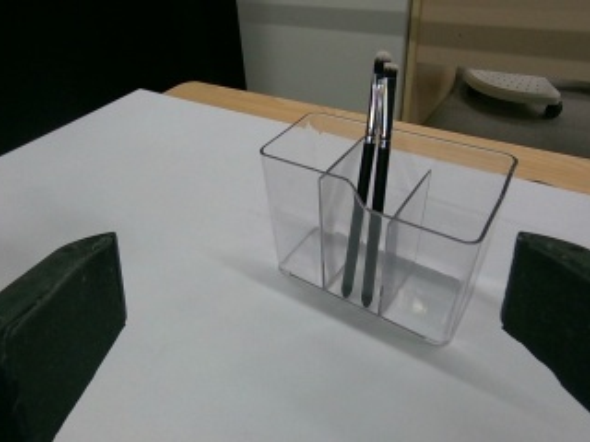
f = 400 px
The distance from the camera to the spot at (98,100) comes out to 138.9 centimetres.
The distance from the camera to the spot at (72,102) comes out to 131.4 centimetres.
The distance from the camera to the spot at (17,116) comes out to 118.4 centimetres.
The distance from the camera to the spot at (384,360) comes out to 23.8 centimetres.
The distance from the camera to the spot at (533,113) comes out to 165.7 centimetres.
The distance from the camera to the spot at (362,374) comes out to 23.1 centimetres.
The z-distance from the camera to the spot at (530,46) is 119.9 centimetres.
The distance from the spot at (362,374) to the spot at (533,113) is 177.7 centimetres.
